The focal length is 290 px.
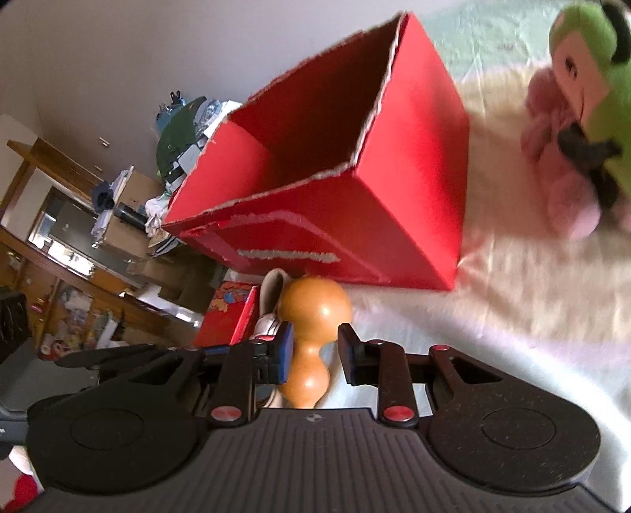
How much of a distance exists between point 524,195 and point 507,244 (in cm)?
4.5

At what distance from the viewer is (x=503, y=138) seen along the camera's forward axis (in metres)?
0.213

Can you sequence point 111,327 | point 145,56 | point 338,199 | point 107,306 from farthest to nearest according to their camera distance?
point 107,306 → point 111,327 → point 145,56 → point 338,199

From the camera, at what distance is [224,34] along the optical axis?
1.917 ft

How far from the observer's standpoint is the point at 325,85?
0.273 m

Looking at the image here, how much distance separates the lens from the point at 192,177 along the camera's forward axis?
323 millimetres

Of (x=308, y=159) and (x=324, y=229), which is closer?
(x=324, y=229)

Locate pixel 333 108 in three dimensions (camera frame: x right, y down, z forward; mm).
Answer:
(20, -165, 300)

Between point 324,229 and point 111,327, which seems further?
point 111,327

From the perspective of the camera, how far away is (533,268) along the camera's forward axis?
0.158m

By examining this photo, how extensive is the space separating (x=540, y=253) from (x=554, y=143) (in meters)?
0.080

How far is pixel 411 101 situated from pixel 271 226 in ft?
0.386

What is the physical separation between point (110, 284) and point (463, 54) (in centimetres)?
363.8

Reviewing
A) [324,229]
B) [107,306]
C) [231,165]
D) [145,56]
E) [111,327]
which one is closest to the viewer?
[324,229]

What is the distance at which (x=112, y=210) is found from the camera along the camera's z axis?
957mm

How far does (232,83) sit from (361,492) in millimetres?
944

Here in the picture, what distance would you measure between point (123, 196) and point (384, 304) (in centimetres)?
118.5

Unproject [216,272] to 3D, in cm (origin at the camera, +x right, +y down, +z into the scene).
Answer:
(-46.4, 7.6, 132.9)

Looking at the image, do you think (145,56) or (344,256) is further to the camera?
(145,56)

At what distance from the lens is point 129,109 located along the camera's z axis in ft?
3.163

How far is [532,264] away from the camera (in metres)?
0.160

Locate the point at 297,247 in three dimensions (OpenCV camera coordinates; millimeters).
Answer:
(-13, -6, 211)

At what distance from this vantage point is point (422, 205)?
15.7 cm
